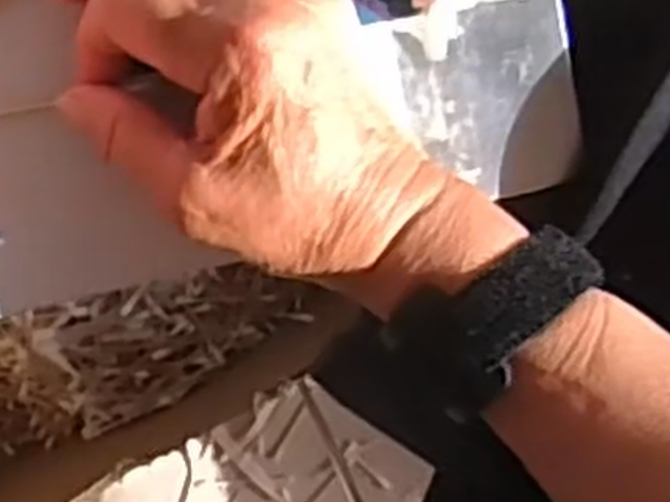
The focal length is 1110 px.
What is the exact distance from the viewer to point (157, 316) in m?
0.72

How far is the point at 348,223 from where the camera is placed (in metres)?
0.31

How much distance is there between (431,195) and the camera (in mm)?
320

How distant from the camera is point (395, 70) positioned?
1.162ft

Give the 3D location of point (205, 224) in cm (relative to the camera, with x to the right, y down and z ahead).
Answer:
(-3.5, -0.8, 30.0)

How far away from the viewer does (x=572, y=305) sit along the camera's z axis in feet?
1.02

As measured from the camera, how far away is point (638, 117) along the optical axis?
359mm

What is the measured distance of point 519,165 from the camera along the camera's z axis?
14.66 inches

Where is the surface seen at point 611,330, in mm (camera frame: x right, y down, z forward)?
(74, 21, 308)

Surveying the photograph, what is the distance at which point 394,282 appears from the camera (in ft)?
1.03

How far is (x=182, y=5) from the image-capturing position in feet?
0.94

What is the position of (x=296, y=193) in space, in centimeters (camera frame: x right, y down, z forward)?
(-1.1, -1.6, 29.8)
